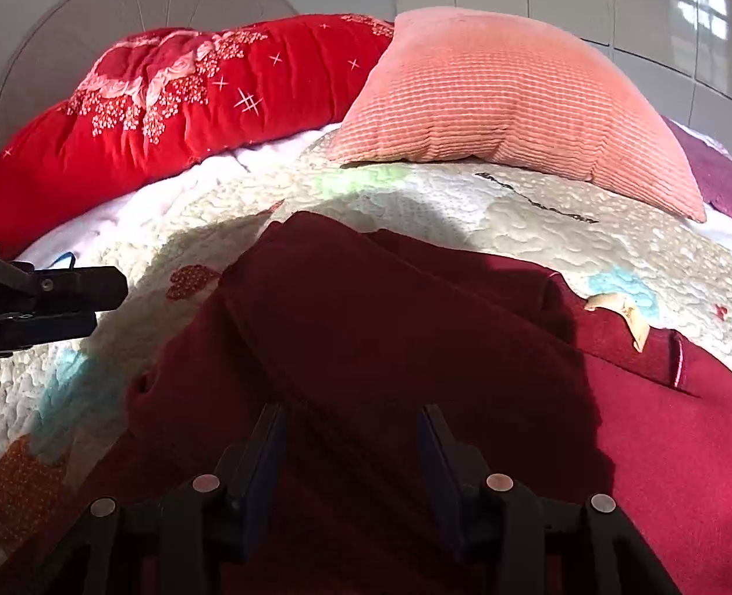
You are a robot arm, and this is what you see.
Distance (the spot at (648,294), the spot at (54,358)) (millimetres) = 440
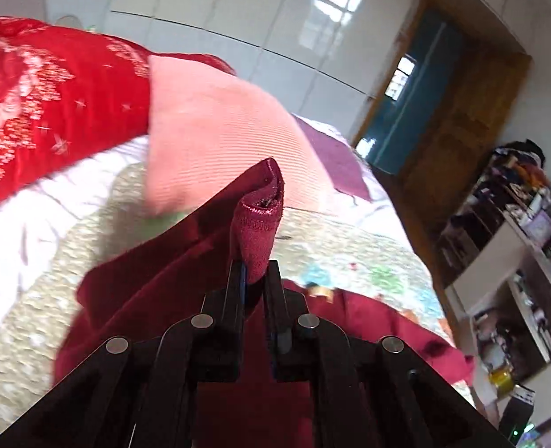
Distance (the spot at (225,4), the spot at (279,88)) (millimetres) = 742
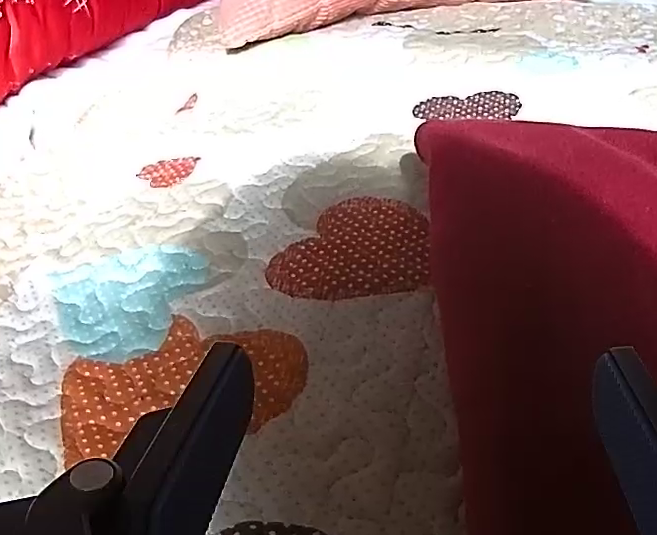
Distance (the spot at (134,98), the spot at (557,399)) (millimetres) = 466
